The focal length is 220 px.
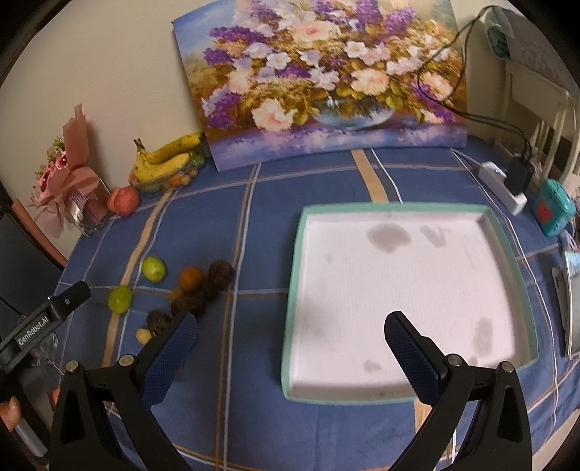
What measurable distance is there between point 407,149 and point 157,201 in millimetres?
574

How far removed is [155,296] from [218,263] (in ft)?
0.416

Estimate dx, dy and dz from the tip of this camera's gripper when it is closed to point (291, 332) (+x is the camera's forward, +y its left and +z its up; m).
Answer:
(0.075, -0.001, -0.045)

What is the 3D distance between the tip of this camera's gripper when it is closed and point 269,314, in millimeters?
123

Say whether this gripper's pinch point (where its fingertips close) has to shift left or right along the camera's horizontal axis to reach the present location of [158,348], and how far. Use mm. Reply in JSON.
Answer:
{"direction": "left", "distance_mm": 52}

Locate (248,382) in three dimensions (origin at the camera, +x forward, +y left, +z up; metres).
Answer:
(0.199, 0.042, -0.139)

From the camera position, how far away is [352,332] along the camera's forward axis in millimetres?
209

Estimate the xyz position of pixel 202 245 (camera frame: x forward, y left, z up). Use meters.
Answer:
(0.330, 0.135, 0.005)

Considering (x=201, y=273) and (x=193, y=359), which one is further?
(x=201, y=273)

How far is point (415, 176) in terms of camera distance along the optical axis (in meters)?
0.327

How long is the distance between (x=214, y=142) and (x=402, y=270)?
0.424m

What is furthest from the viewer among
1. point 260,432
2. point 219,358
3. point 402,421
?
point 219,358

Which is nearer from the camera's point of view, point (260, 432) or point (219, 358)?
point (260, 432)

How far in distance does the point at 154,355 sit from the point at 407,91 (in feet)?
1.684

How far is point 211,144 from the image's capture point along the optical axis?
0.418 meters

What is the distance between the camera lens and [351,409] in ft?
0.536

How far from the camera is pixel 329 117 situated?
1.219 feet

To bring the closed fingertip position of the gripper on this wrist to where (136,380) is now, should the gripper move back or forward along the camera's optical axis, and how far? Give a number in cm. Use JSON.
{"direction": "back", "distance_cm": 7.6}

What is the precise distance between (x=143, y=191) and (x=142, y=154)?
0.098 metres

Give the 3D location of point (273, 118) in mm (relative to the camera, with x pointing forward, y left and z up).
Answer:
(380, 31, 254)

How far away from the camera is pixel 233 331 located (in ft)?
0.780

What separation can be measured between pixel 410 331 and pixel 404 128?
1.445 ft

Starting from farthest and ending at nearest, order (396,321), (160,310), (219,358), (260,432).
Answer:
1. (160,310)
2. (219,358)
3. (260,432)
4. (396,321)

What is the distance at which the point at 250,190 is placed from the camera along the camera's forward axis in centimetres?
38.4

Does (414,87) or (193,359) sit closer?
(193,359)

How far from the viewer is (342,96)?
1.119 ft

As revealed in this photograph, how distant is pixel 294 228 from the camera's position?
0.310 m
